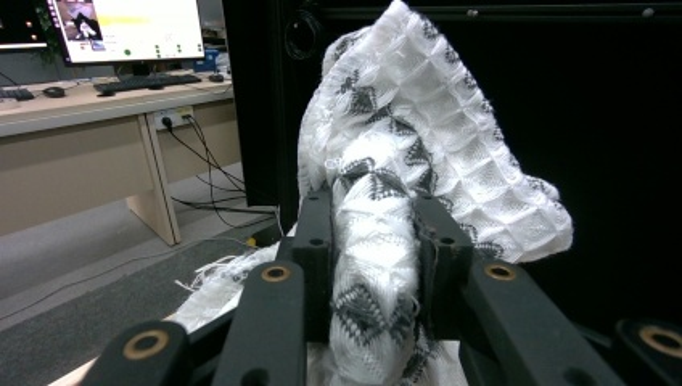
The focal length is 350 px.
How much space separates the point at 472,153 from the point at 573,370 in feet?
0.304

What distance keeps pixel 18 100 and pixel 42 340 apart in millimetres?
872

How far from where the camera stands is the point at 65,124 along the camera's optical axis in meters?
1.222

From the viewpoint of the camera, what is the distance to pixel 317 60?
1288 millimetres

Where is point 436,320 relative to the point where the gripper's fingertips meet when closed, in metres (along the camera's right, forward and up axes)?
(0.012, -0.032, -0.023)

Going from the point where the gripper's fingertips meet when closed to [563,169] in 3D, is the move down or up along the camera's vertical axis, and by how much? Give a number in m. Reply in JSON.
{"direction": "up", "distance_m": 0.068}

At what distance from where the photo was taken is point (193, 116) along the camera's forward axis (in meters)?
1.553

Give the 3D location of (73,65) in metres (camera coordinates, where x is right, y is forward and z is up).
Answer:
(-1.165, 1.513, 0.562)

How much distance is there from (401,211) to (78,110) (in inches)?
60.23

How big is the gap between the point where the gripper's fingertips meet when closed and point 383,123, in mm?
33

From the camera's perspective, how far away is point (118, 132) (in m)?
1.375

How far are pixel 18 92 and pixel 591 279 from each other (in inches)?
79.86

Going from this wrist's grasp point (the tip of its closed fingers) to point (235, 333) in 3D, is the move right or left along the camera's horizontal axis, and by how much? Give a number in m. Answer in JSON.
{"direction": "left", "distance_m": 0.027}

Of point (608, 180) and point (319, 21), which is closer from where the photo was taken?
point (608, 180)

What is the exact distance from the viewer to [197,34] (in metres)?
1.731

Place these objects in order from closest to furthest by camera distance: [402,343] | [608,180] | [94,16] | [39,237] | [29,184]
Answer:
[402,343]
[608,180]
[29,184]
[94,16]
[39,237]

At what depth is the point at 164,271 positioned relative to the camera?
1.565 m

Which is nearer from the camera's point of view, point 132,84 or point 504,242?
point 504,242

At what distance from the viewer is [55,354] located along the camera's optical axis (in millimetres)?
1173

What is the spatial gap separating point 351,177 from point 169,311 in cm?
149.7

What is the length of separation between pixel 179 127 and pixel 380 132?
1.605m

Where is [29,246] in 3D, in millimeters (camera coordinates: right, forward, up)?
(-1533, 1712, -267)

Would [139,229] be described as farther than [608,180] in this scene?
Yes

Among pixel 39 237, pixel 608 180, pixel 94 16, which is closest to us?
pixel 608 180

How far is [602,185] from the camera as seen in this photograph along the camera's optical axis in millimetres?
859

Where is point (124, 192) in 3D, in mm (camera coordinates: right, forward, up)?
(-916, 1479, 4)

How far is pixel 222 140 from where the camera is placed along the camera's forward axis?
5.550 feet
